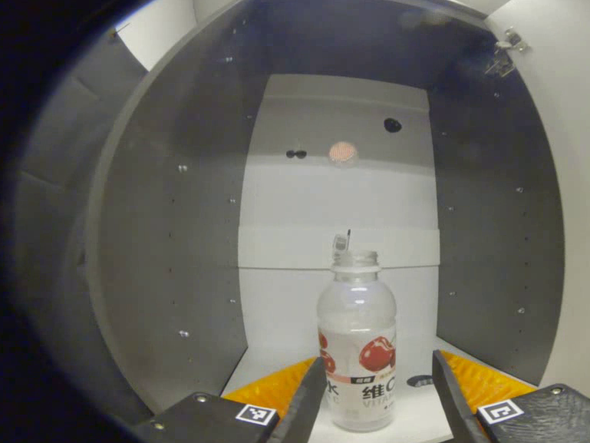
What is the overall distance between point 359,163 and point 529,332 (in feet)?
1.391

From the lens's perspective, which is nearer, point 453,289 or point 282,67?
point 453,289

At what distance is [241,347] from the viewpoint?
366 millimetres

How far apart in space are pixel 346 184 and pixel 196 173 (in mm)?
279

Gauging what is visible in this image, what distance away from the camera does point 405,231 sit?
41.6 cm

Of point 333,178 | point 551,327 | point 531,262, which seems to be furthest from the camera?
point 333,178

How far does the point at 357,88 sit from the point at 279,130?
22.0 cm

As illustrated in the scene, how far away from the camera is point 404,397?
0.208 meters

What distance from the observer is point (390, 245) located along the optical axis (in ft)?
1.356

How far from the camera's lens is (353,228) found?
424 millimetres

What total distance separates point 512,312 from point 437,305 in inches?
8.10

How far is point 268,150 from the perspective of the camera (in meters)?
0.459

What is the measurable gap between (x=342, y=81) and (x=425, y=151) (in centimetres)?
27.4

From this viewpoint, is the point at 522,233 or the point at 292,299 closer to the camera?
the point at 522,233

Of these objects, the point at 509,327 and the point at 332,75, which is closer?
the point at 509,327

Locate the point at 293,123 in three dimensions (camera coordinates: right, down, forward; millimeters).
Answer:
(-15, -225, 471)

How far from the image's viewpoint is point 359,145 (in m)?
0.456

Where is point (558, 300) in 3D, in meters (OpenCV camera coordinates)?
(0.246, 0.091, 0.119)

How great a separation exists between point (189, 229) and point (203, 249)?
4.5cm

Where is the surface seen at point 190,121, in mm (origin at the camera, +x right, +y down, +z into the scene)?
(-113, -109, 213)

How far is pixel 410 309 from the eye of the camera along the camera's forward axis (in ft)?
1.288

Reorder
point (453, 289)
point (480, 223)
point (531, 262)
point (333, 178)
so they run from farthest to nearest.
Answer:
point (333, 178) > point (453, 289) > point (480, 223) > point (531, 262)

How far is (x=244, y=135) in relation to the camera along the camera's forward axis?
16.17 inches
